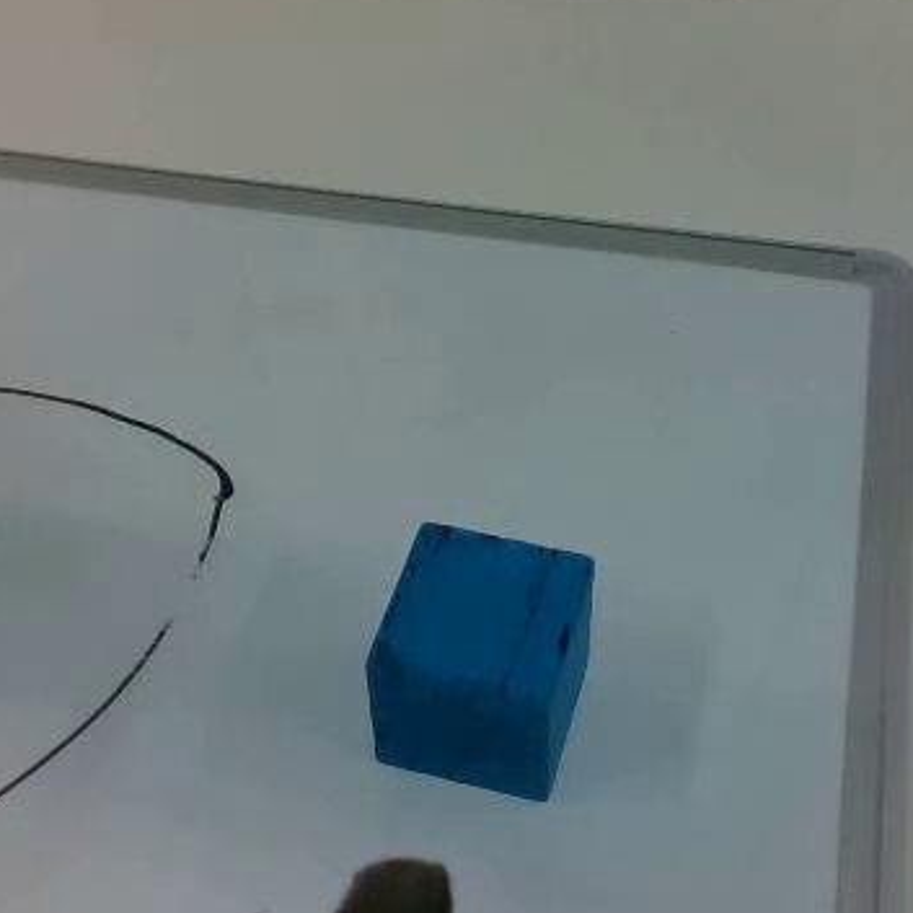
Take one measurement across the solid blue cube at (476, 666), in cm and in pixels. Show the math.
Physical span ≈ 6.5 cm
Edge pixels: (450, 777), (507, 540)
Span in the image = √((507 - 450)² + (777 - 540)²) = 244 px
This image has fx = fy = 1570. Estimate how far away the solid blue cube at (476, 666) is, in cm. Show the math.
Distance = focal length · physical span / span in the image = 1570 · 6.5 / 244 = 41.8 cm
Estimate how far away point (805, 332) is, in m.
0.54
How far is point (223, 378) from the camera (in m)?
0.53
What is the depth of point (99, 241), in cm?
57.3
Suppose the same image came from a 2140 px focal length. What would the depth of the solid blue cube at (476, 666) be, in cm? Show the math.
Distance = focal length · physical span / span in the image = 2140 · 6.5 / 244 = 57.0 cm
